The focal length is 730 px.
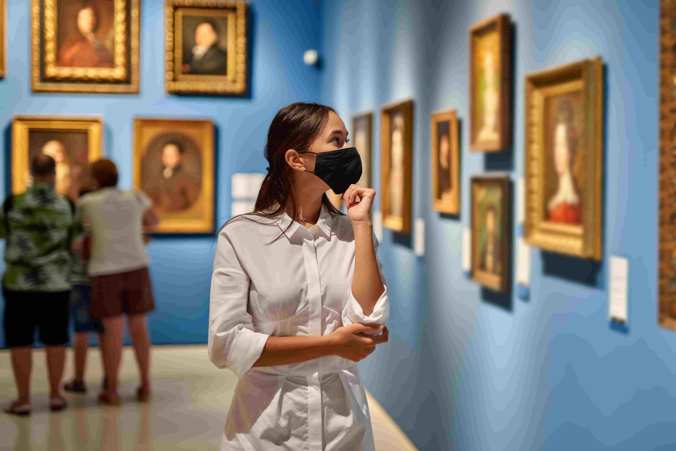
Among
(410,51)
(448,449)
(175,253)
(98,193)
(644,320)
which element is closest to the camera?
(644,320)

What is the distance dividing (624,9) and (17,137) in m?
7.43

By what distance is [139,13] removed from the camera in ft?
28.2

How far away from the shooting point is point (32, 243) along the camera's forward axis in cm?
581

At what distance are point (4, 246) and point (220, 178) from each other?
8.51 feet

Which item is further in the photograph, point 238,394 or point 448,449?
point 448,449

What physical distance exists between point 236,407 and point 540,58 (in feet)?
6.85

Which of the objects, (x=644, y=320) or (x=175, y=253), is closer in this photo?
(x=644, y=320)

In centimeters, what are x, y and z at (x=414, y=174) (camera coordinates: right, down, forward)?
(55, -37, 524)

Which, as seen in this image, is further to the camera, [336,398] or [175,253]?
[175,253]

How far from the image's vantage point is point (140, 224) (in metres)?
6.44

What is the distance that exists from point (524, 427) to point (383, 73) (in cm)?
353

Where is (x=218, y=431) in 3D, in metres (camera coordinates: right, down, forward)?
(-0.93, 1.60, 5.70)

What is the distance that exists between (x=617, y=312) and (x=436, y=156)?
87.3 inches

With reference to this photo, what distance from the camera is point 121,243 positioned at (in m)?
6.25

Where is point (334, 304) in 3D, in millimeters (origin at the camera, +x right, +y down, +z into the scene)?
(-10, 216, 2002)

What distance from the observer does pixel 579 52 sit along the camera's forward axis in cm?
288

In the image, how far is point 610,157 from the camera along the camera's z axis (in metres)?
2.63

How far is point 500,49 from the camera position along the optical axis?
11.7 feet

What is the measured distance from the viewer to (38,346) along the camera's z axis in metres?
8.55

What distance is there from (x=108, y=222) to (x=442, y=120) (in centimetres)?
319

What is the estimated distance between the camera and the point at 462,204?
424 centimetres

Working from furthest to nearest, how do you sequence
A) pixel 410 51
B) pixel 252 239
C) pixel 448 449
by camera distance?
pixel 410 51, pixel 448 449, pixel 252 239
